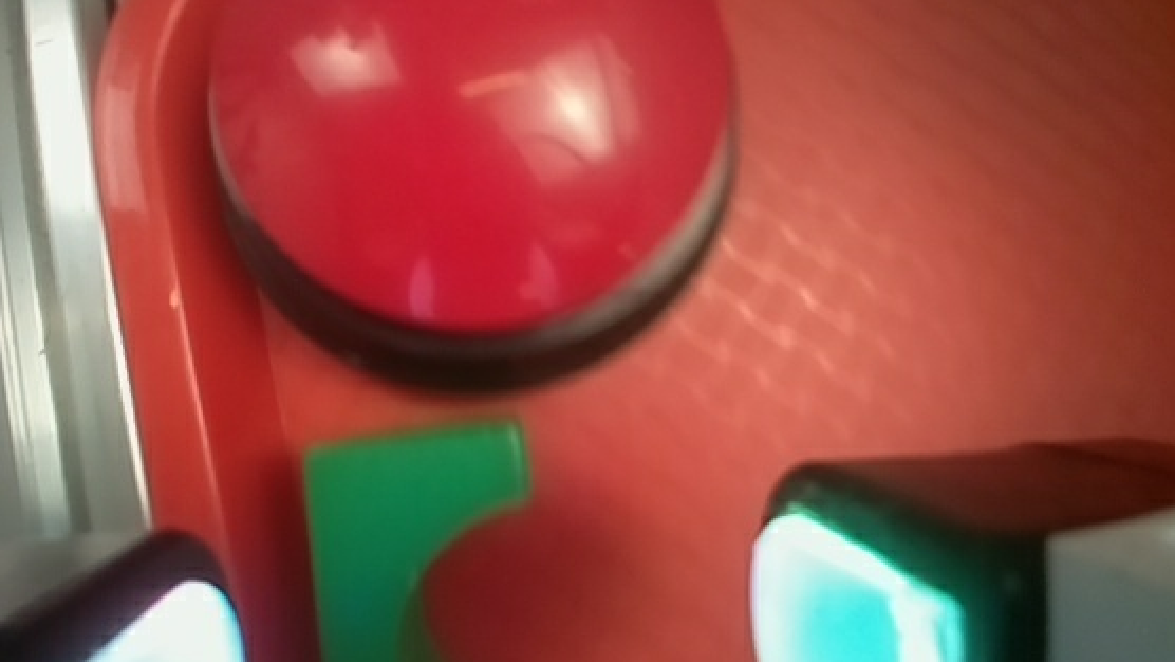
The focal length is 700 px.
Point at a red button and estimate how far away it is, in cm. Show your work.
Pixel: (472, 49)
Endpoints: (212, 88), (730, 88)
Size in pixels = 730 - 212 = 518 px
True size ~ 7.0 cm
Distance from the camera = focal length * true size / size in pixels = 700 * 7.0 / 518 = 9.5 cm
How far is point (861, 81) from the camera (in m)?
0.12
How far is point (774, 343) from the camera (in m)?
0.12
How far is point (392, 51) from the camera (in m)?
0.09
